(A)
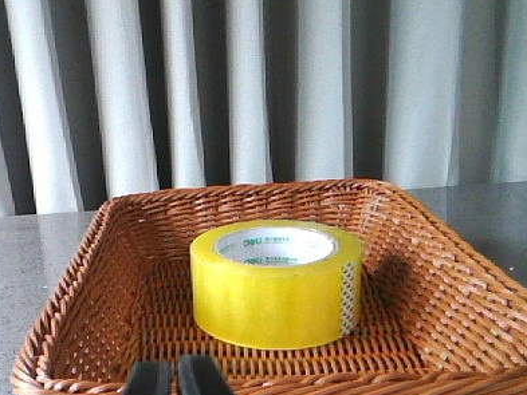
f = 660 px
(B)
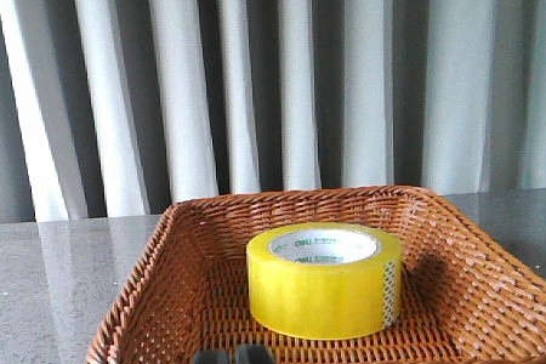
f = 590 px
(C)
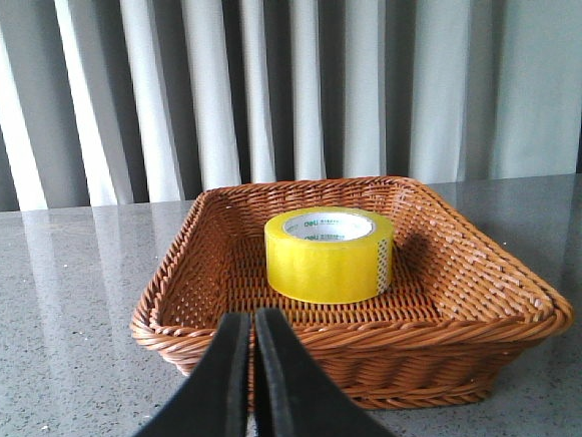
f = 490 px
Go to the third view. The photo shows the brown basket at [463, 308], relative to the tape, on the right.
